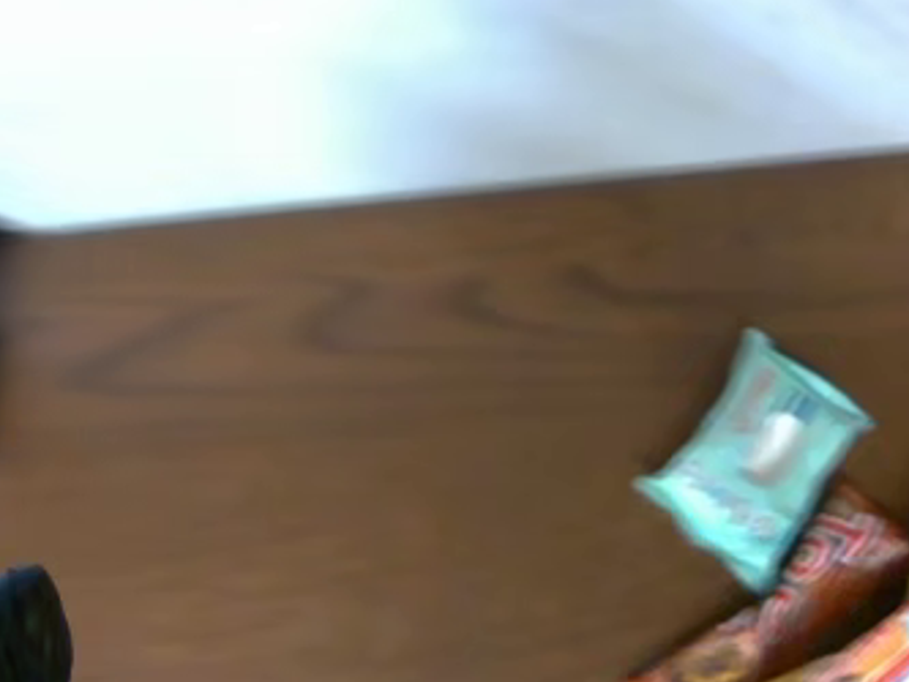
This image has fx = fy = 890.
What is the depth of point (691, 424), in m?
0.523
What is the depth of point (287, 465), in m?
0.510
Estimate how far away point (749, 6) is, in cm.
46.7
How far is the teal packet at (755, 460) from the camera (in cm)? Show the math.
True span ≈ 7.5 cm
Edge pixels: (703, 422), (816, 504)
Span in pixels = √((816 − 703)² + (504 − 422)²) = 140 px
Distance from the camera = focal length × true span / span in pixels = 890 × 7.5 / 140 = 47.7 cm
